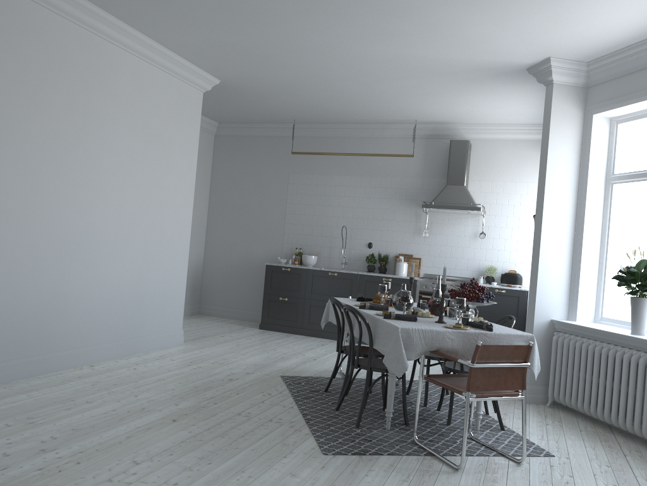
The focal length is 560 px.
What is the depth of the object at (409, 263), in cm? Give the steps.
Edge pixels: (395, 265), (421, 265)
Physical span: about 39.7 cm
Apparent span = 421 - 395 = 26 px
Distance = focal length * physical span / apparent span = 560 * 39.7 / 26 = 855.1 cm
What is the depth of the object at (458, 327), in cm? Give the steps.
Edge pixels: (445, 325), (469, 327)
Physical span: about 17.8 cm
Apparent span = sqrt((469 - 445)^2 + (327 - 325)^2) = 24 px
Distance = focal length * physical span / apparent span = 560 * 17.8 / 24 = 415.3 cm
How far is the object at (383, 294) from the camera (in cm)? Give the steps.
Edge pixels: (383, 283), (382, 305)
Physical span: about 19.4 cm
Apparent span = sqrt((383 - 382)^2 + (305 - 283)^2) = 22 px
Distance = focal length * physical span / apparent span = 560 * 19.4 / 22 = 493.8 cm
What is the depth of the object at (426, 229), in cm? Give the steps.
Edge pixels: (428, 212), (424, 237)
Physical span: about 38.2 cm
Apparent span = sqrt((428 - 424)^2 + (237 - 212)^2) = 25 px
Distance = focal length * physical span / apparent span = 560 * 38.2 / 25 = 855.7 cm
